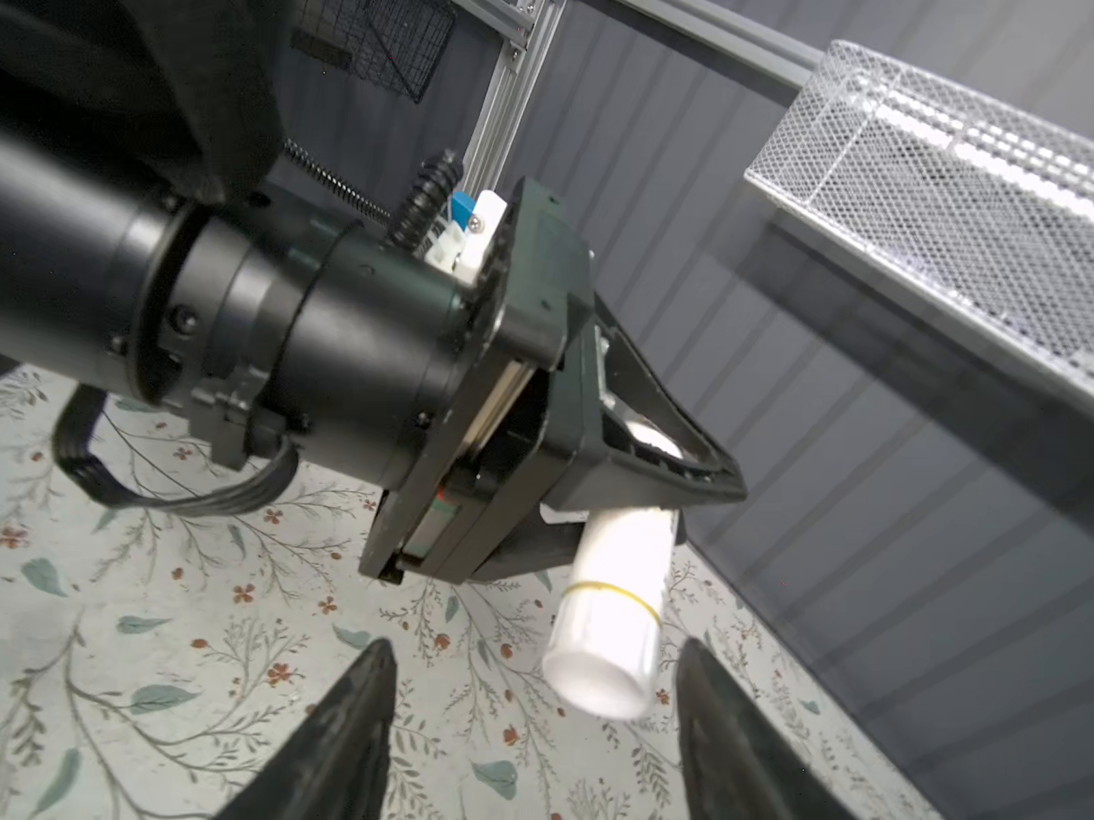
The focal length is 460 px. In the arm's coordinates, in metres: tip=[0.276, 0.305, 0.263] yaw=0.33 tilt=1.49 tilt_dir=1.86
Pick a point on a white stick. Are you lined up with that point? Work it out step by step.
White stick: pixel (608, 609)
Spot straight below the gripper: below the image
Gap right in the image: about 0.015 m
Gap up in the image: about 0.011 m
Image right, in the arm's axes = (cos(yaw), sin(yaw)) = (cos(0.33), sin(0.33)) = (0.946, 0.324)
Image up, in the arm's axes = (-sin(yaw), cos(yaw)) = (-0.324, 0.946)
Move = gap right * image right + gap up * image up = 0.015 * (0.946, 0.324) + 0.011 * (-0.324, 0.946) = (0.011, 0.015) m
Goal = tip + move = (0.276, 0.305) + (0.011, 0.015) = (0.287, 0.320) m
Length of the move = sqrt(0.011^2 + 0.015^2) = 0.019 m
Lined up (within 0.02 m)? 0.019 < 0.02, so yes
